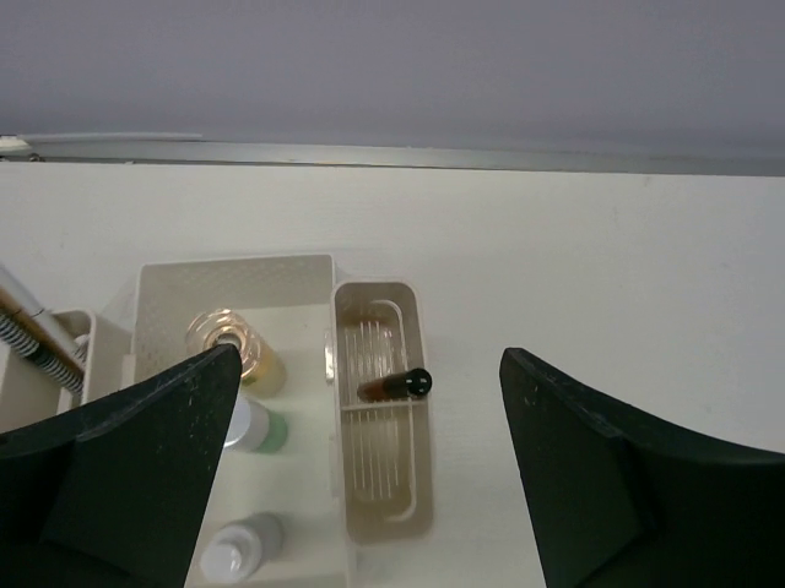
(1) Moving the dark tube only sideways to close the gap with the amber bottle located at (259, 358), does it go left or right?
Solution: Left.
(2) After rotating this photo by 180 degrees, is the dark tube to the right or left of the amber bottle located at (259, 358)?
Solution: Left.
